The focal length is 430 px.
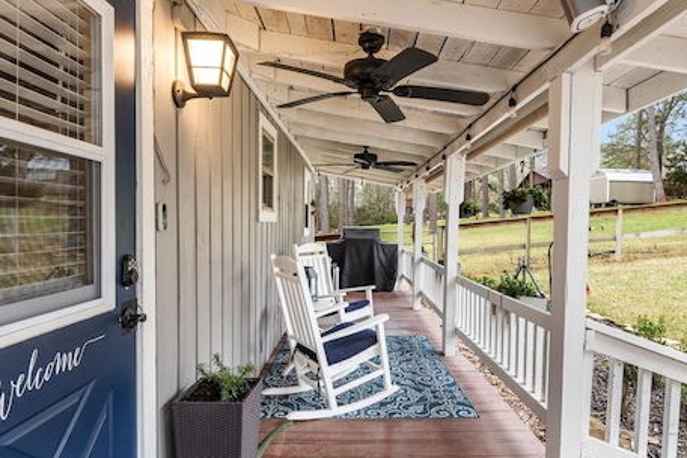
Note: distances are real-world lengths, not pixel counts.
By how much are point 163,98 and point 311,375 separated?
2399 mm

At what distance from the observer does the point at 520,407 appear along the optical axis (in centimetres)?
345

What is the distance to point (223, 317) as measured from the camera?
2.63 m

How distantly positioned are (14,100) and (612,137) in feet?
72.3

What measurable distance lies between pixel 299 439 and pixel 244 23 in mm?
2482

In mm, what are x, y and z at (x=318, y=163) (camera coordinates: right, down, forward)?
(-450, -1220, 8024)

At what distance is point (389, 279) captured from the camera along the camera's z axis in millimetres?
7964

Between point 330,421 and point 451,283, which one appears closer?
point 330,421

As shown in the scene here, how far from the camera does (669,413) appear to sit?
2.09 m

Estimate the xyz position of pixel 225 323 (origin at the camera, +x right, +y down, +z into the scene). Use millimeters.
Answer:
(-729, 587, 2664)

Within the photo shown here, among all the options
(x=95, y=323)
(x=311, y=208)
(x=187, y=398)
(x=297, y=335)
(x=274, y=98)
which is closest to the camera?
(x=95, y=323)

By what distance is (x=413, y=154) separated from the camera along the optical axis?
5.82 metres

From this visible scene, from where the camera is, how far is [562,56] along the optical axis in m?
1.99

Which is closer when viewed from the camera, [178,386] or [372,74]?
[178,386]

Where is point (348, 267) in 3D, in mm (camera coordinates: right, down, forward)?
(110, 704, 7719)

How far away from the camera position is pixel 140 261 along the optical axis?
1.57 meters

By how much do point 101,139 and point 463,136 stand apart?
3.13 meters

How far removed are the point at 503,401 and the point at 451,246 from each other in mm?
1685

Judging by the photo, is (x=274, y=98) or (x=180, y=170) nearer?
(x=180, y=170)

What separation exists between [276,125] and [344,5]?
2.56m

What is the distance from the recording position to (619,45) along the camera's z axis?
1.73 meters

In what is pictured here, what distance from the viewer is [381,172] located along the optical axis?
26.7 feet

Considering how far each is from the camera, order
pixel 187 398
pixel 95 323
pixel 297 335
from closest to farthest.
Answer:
pixel 95 323 < pixel 187 398 < pixel 297 335
